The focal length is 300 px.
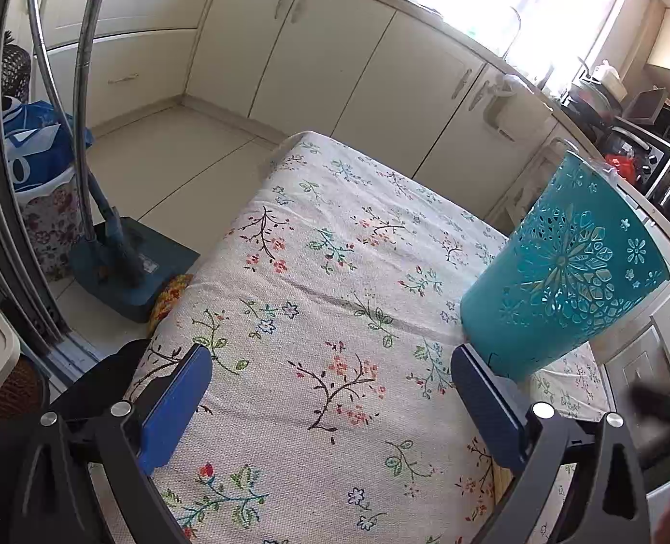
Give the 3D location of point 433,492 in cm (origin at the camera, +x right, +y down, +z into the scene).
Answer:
(5.3, 11.9, 12.1)

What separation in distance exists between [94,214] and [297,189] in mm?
661

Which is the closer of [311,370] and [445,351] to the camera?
[311,370]

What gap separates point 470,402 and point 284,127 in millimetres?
1249

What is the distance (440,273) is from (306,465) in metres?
0.203

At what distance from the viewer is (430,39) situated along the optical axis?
76.7cm

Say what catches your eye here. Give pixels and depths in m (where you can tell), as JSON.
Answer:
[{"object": "floral tablecloth", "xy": [332, 288], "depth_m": 0.189}, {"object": "blue bag", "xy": [37, 143]}, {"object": "teal cut-out holder", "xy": [567, 262], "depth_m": 0.145}]

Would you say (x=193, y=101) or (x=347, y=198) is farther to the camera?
(x=193, y=101)

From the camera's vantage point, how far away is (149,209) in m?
0.700

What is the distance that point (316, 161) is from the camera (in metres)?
0.288

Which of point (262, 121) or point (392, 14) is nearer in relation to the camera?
point (392, 14)

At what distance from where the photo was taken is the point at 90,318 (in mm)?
451

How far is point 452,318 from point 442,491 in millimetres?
138

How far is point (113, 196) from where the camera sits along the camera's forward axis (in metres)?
0.668

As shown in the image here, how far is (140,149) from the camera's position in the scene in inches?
32.69

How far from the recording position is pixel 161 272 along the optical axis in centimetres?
56.5

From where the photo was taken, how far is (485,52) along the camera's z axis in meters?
0.740

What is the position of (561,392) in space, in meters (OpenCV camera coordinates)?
(0.240, 0.129, 0.228)
